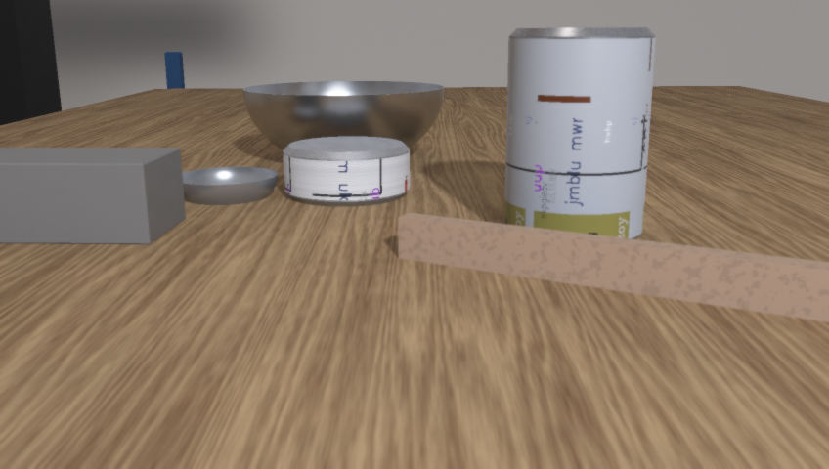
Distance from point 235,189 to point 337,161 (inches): 3
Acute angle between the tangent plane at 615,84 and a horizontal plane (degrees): 90
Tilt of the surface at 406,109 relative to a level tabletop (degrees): 77
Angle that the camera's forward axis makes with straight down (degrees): 76
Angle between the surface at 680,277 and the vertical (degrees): 0
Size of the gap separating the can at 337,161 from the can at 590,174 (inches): 4
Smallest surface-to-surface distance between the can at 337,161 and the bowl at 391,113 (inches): 1
